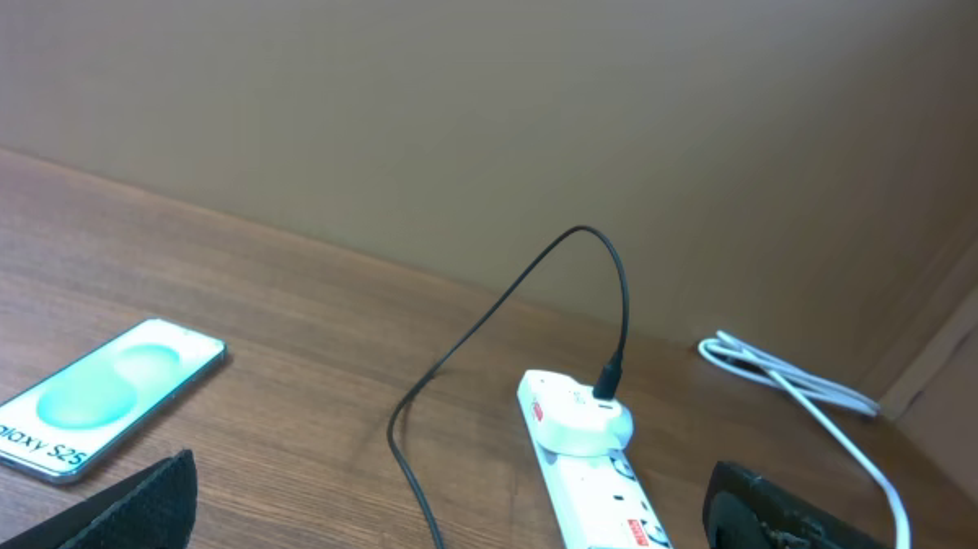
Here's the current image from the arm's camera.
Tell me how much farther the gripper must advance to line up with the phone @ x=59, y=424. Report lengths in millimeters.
164
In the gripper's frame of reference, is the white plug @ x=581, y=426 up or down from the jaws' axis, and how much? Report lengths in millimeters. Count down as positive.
162
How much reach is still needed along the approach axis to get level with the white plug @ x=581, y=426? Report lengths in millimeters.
219
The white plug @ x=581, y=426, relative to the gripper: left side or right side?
right
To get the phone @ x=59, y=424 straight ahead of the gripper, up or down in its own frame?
down
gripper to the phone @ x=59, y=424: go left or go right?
left
